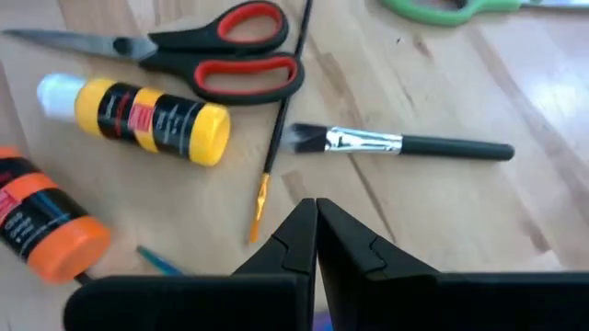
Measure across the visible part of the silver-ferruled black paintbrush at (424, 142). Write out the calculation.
Physical size ~ 14.3 cm
Opposite edges: (283, 137), (512, 146)
Size in pixels = sqrt((512 - 283)**2 + (146 - 137)**2) = 229 px
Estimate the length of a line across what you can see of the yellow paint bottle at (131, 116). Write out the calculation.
Physical size ~ 3.0 cm
Opposite edges: (126, 140), (139, 87)
Size in pixels = sqrt((139 - 126)**2 + (140 - 87)**2) = 55 px
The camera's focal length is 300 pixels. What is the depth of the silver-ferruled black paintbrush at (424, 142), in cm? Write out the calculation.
Depth = focal length * physical size / size in pixels = 300 * 14.3 / 229 = 18.7 cm
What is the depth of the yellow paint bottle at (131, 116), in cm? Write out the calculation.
Depth = focal length * physical size / size in pixels = 300 * 3.0 / 55 = 16.4 cm
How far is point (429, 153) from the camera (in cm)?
18.5
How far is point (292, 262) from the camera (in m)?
0.064
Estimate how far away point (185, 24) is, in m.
0.202
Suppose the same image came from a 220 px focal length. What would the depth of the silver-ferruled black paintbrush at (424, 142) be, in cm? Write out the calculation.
Depth = focal length * physical size / size in pixels = 220 * 14.3 / 229 = 13.7 cm
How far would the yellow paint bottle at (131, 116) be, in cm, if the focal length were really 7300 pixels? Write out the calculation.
Depth = focal length * physical size / size in pixels = 7300 * 3.0 / 55 = 398.2 cm
